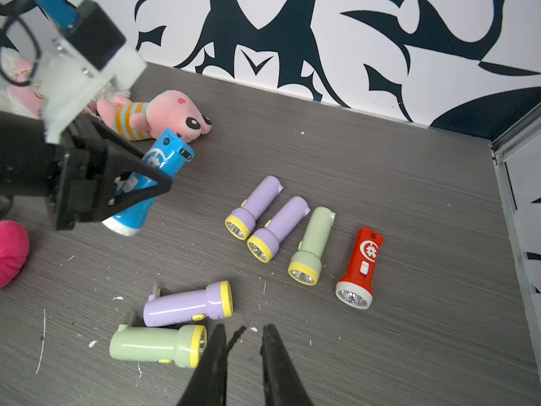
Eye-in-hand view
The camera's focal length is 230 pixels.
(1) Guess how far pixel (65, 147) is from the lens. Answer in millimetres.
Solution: 146 mm.
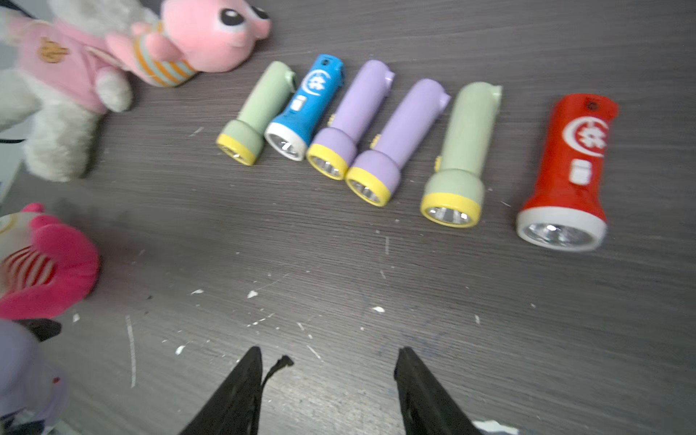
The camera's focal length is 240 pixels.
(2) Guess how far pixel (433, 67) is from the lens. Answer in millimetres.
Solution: 271 mm.
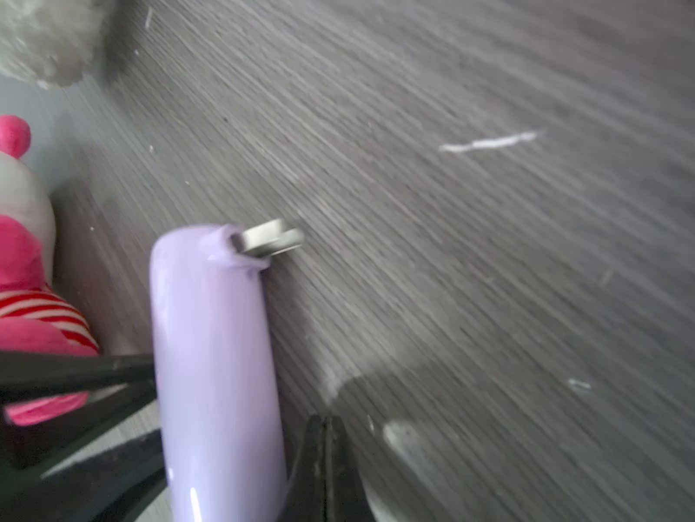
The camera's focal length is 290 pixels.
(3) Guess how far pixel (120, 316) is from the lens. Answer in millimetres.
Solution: 157 mm.
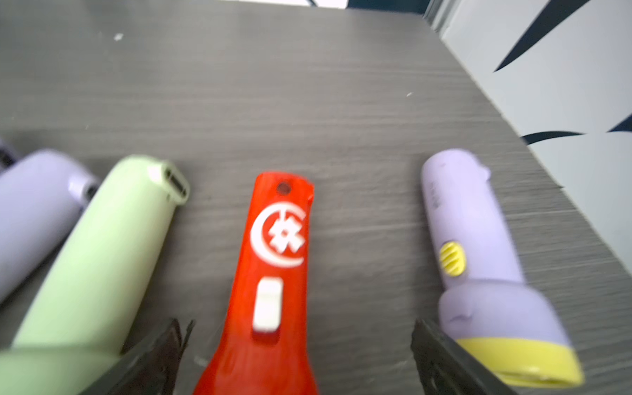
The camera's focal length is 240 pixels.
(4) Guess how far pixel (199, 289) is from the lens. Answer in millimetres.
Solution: 126 mm.
